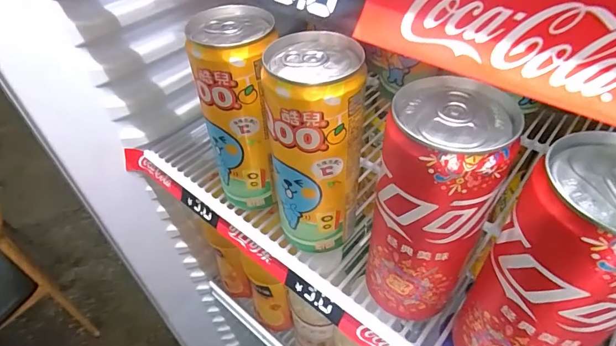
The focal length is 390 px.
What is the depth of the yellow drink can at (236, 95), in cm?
28.1
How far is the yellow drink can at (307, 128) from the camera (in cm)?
25.1
